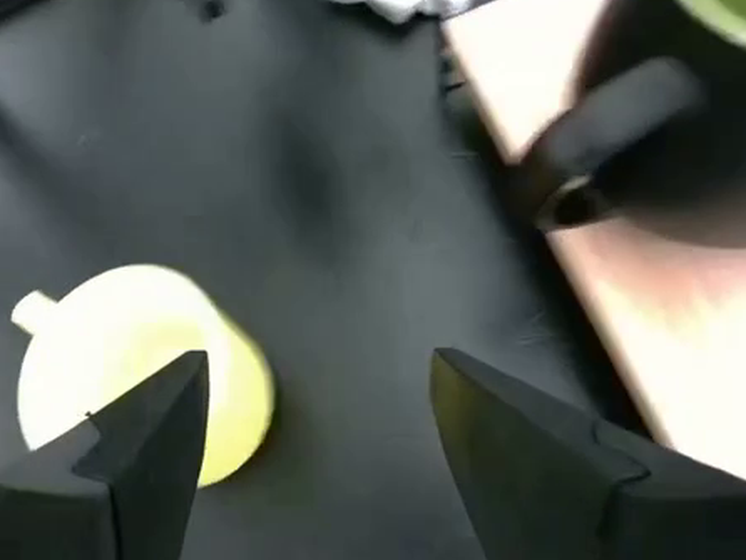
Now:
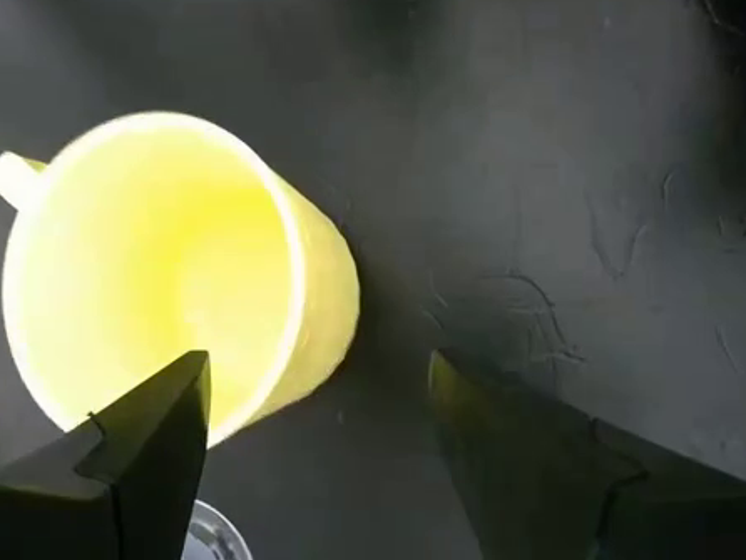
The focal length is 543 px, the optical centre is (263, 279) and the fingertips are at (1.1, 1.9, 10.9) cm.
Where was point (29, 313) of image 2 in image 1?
[39, 401]
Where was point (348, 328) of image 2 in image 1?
[265, 417]
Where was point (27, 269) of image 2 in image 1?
[39, 372]
